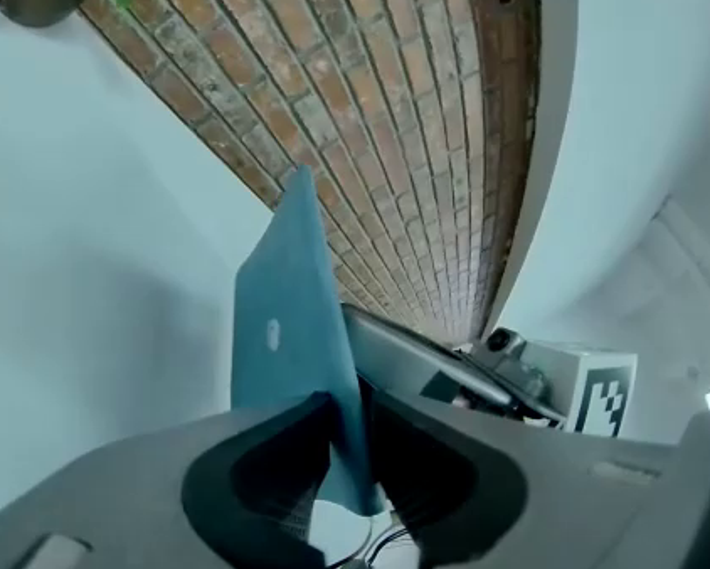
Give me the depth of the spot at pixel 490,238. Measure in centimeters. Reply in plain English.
It's roughly 103 cm from the lens.

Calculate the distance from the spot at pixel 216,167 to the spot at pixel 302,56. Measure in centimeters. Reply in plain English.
Best guess: 25 cm.

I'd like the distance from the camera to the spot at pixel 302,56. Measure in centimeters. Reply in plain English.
34 cm or so.

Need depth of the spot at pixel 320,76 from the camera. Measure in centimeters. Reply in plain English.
Close to 38 cm.

